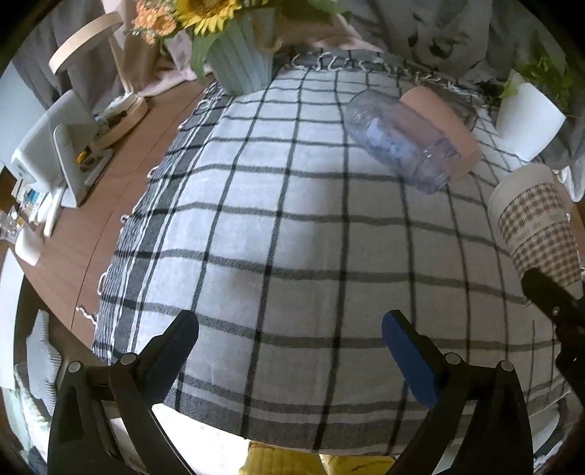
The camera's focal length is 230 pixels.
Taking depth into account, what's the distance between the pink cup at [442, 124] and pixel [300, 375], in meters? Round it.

0.27 m

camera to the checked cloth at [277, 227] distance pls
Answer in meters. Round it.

0.20 m

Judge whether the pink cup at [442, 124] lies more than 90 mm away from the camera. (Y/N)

Y

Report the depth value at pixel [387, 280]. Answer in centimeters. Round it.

17 cm

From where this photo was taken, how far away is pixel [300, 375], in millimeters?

145 mm

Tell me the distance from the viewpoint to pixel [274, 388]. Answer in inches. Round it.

6 in

